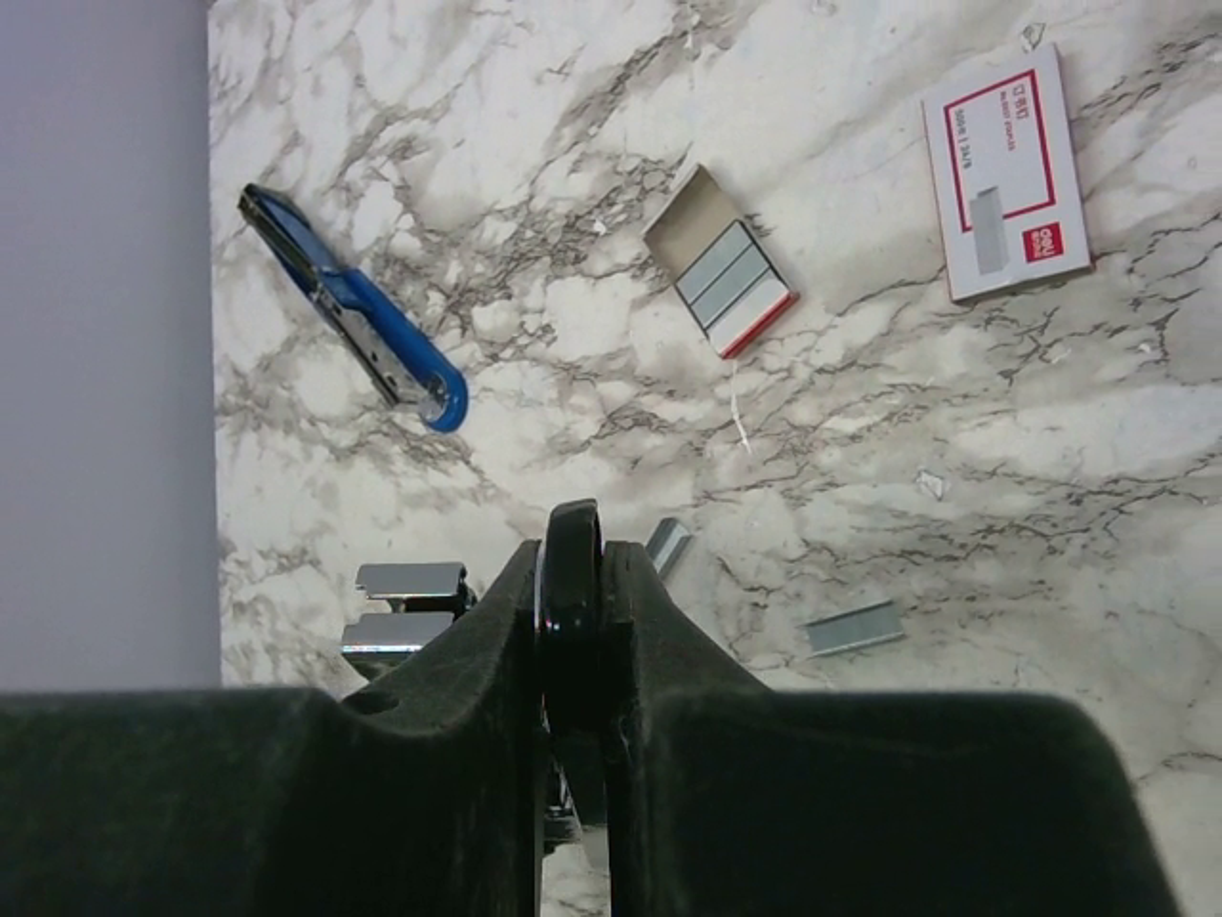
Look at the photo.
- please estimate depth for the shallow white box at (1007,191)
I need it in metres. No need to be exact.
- ~0.23 m.
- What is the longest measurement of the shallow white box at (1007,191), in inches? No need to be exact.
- ~3 in.
